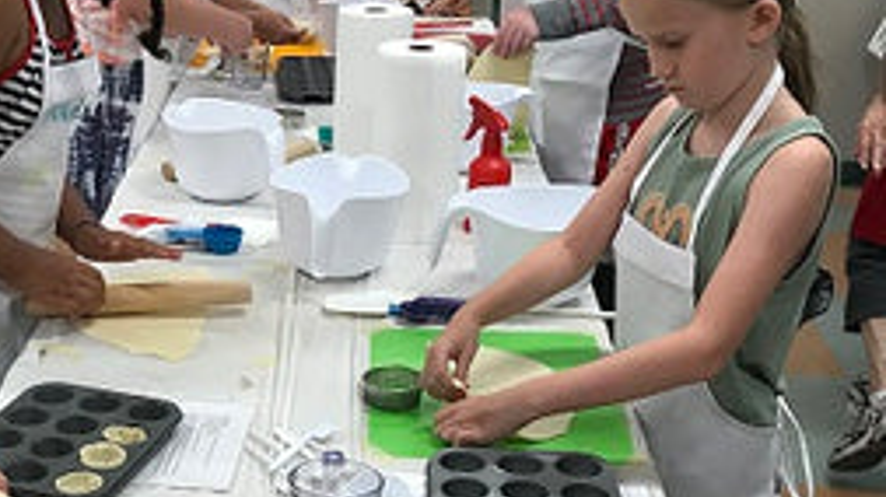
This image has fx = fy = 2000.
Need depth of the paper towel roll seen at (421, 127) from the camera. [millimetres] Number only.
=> 2532
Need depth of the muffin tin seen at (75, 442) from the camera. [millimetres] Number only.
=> 1880
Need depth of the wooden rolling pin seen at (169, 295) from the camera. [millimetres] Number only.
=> 2218
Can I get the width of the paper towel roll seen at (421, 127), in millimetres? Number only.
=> 115
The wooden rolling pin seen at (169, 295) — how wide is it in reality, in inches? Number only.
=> 1.4
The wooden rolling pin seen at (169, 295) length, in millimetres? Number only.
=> 245
